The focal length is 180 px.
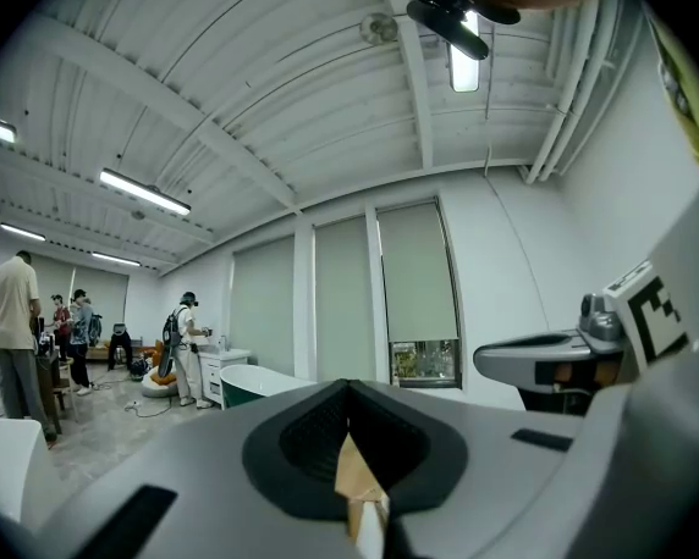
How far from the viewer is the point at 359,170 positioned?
2.015 meters

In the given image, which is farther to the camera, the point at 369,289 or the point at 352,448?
the point at 369,289

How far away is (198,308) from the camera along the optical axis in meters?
2.954

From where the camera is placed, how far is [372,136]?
1572 millimetres

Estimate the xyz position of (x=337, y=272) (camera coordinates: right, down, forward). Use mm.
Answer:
(-142, -84, 2261)

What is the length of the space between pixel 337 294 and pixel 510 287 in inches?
71.46

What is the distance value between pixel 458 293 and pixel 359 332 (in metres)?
1.108

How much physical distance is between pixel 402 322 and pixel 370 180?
5.337ft

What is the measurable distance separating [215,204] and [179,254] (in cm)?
248.6

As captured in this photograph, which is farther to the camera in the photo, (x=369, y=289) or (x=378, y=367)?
(x=369, y=289)

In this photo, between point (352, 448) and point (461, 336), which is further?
point (461, 336)

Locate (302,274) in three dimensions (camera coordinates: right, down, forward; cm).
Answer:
(-59.4, -7.3, 228.2)

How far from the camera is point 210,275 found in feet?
10.002

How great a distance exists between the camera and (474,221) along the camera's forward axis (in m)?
1.676

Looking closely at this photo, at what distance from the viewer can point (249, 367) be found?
1.998 metres

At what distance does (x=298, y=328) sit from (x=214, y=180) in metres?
2.127

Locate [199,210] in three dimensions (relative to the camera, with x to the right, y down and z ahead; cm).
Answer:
(-225.6, -109.3, 224.2)

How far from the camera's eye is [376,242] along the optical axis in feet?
6.891

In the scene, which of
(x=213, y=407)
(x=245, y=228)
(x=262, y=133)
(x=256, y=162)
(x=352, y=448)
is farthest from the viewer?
(x=245, y=228)

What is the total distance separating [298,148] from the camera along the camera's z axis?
164.6cm

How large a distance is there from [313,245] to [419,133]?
5.817 feet

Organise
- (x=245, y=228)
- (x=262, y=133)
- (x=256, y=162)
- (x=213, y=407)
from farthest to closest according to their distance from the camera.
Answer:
(x=245, y=228) → (x=213, y=407) → (x=256, y=162) → (x=262, y=133)

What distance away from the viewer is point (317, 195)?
7.178 feet
